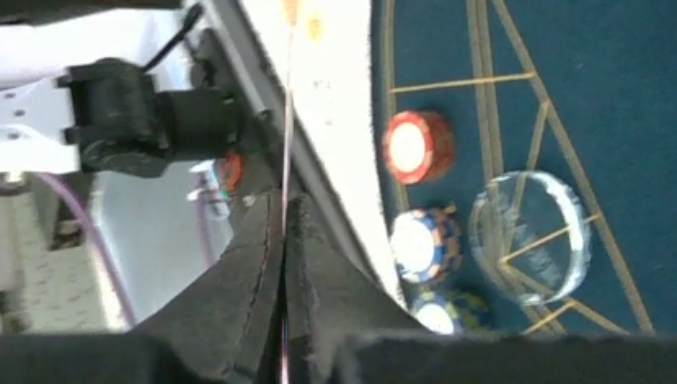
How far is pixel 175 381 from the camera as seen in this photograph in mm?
37

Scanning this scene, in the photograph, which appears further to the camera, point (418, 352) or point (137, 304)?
point (137, 304)

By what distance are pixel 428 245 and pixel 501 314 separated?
5.1 centimetres

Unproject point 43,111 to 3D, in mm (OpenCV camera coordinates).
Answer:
(-223, -60, 515)

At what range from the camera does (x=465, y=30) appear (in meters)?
0.376

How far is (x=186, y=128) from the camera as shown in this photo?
57.9 centimetres

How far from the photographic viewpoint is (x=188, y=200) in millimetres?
739

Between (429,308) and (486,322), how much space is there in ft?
0.097

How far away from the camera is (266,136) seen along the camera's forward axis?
577mm

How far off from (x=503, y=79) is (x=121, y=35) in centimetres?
65.6

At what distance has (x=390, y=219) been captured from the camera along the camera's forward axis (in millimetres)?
447

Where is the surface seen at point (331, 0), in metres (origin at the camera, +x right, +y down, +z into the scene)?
(-0.005, -0.134, 0.487)

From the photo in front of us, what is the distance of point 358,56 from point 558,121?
171 millimetres

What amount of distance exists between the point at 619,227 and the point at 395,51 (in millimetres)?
175

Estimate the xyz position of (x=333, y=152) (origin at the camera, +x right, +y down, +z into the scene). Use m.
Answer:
(-0.004, -0.028, 0.501)

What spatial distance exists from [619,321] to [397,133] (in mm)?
152

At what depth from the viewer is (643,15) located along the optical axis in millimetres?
291

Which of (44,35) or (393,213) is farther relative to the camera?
(44,35)

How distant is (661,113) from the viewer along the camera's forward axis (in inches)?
11.40

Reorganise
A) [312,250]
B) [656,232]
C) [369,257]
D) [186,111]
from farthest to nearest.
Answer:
[186,111]
[369,257]
[656,232]
[312,250]

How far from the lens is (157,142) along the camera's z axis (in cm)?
55.2

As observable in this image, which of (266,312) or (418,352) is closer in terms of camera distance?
(418,352)

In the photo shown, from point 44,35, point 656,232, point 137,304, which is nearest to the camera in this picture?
point 656,232
